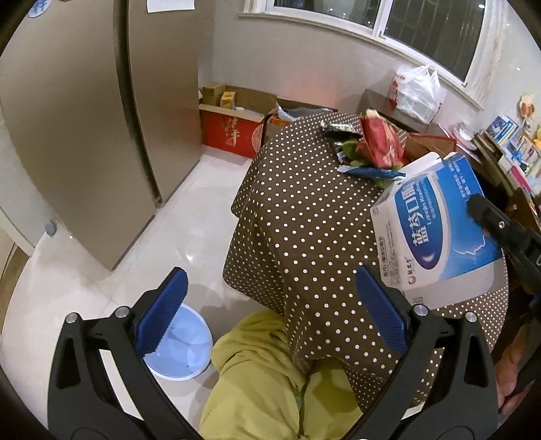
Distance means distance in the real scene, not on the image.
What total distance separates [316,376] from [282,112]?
3.726 feet

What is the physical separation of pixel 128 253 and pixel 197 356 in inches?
22.94

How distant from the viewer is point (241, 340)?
1.022ft

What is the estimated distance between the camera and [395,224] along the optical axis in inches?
7.22

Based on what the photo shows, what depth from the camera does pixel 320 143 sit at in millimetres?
324

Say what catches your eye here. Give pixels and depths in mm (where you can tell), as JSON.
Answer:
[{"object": "pale blue bin", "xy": [183, 349], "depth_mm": 601}, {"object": "tall beige fridge", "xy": [85, 118]}]

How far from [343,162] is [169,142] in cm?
88.7

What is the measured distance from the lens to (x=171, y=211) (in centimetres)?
102.0

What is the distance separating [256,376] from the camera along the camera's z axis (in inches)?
10.56

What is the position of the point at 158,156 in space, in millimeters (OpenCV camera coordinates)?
(-529, -247, 852)

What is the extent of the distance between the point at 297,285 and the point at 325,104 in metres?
1.258

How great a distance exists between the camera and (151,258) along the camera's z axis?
2.752 feet

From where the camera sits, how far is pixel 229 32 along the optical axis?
945 mm

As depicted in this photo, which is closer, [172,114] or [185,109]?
[172,114]

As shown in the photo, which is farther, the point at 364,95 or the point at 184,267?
the point at 364,95

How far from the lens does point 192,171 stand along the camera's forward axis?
121.9cm

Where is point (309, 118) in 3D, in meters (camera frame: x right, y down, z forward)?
(0.073, -0.179, 0.379)

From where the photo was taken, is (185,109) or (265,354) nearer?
(265,354)
